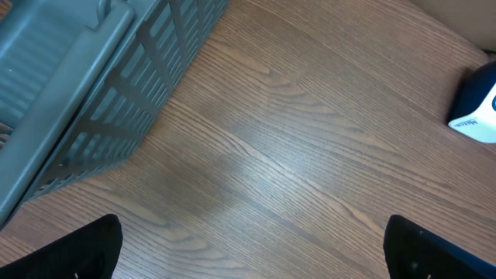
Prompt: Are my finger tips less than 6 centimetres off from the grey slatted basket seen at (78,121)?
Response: no

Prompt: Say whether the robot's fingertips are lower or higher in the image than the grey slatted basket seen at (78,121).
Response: lower

